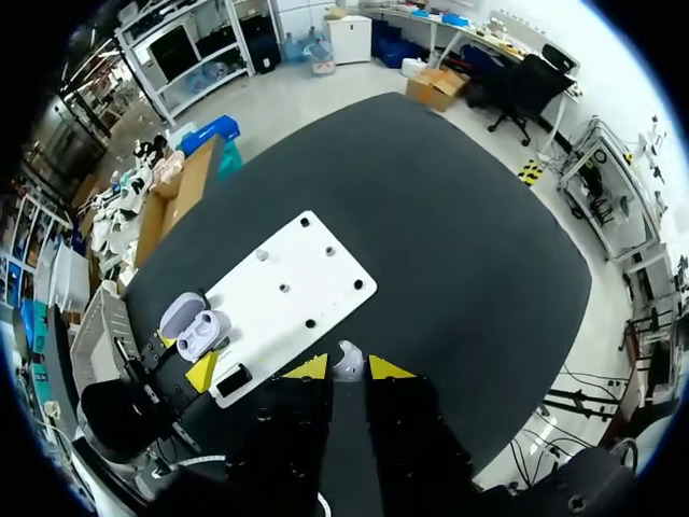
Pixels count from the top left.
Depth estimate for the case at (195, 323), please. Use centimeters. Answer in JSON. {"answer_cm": 14.1}
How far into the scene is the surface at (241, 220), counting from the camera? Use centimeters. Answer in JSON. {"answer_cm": 34.6}
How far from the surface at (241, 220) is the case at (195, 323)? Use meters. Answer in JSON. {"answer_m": 0.249}
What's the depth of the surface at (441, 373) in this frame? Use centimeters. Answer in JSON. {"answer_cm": 27.0}
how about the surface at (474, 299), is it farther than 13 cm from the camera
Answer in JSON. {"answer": true}
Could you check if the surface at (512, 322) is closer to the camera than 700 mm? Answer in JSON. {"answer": true}
